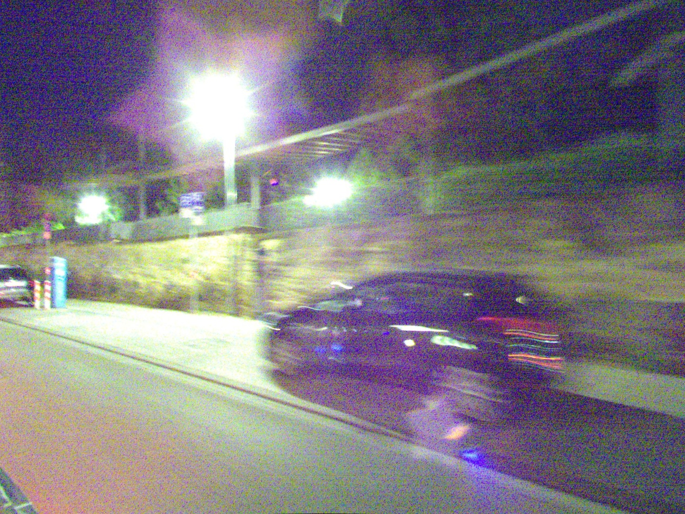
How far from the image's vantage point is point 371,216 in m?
11.7

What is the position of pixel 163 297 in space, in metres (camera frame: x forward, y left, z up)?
(14.68, 6.24, -1.36)

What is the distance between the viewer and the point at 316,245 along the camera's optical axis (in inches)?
425

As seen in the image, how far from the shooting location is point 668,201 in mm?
6501

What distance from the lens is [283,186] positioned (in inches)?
1086

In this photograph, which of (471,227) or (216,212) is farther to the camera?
(216,212)

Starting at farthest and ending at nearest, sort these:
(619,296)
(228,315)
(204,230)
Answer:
(204,230) > (228,315) > (619,296)

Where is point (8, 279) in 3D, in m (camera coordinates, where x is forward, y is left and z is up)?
(14.89, 11.97, -0.77)

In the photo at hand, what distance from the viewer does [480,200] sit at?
9703 mm

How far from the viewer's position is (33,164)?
133 ft

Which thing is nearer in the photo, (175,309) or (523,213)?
(523,213)

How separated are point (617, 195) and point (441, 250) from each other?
10.1 ft

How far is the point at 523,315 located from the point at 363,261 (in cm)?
591

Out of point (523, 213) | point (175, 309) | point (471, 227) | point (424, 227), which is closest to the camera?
point (523, 213)

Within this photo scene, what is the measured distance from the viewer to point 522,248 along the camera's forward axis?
770 centimetres

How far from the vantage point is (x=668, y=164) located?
7.58 metres

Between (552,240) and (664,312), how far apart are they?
1.91m

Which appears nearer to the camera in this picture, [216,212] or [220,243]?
[220,243]

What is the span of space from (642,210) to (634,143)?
2.03 metres

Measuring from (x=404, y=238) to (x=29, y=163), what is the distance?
44.7m

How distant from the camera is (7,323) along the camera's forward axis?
39.3 ft

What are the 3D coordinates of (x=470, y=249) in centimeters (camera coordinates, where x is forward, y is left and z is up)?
(829, -245, 15)

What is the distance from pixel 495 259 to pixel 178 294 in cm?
1044
